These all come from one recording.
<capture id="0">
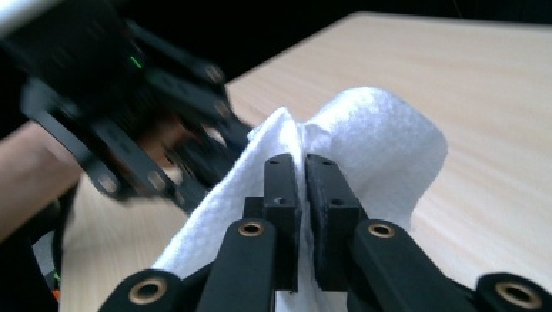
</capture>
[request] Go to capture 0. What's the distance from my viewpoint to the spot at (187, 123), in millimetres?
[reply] 186 mm
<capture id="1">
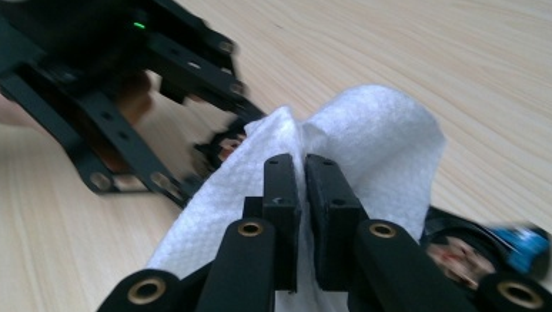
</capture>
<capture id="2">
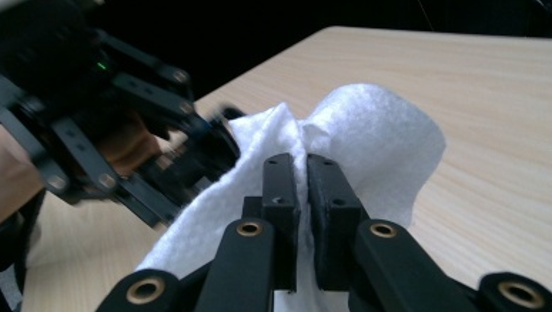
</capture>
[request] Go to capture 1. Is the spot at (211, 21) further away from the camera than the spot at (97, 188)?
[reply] yes
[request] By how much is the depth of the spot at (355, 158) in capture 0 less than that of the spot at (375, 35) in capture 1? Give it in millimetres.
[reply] 171 mm
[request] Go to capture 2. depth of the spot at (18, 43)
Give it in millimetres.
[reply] 135 mm
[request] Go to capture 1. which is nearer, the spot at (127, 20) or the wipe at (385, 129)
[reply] the wipe at (385, 129)
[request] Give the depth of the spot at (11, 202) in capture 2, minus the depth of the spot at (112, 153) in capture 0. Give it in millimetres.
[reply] 100 mm
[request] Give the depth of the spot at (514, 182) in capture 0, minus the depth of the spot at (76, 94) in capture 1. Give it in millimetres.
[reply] 111 mm
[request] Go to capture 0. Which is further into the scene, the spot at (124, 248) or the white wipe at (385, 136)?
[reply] the spot at (124, 248)
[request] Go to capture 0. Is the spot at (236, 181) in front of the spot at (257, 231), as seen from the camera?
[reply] no
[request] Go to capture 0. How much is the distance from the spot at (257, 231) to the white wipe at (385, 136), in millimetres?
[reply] 71 mm
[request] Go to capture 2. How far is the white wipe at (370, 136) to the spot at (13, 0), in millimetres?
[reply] 154 mm
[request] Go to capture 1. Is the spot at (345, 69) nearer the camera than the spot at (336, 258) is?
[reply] no
